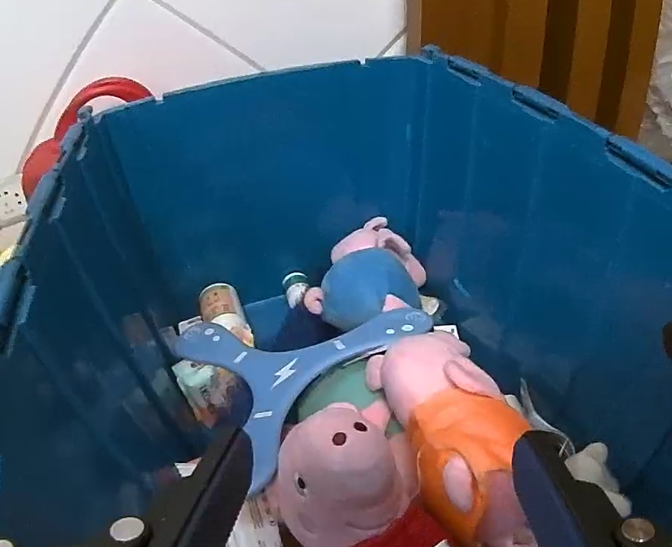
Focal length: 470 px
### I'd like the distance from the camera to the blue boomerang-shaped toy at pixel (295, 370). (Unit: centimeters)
38.4 cm

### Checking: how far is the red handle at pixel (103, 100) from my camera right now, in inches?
23.6 in

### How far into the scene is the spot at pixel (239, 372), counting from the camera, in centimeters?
40.6 cm

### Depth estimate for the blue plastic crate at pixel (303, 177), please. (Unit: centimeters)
54.4 cm

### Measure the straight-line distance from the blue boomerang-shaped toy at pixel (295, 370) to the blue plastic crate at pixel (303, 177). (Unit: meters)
0.249 m

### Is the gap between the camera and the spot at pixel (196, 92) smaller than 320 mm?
no

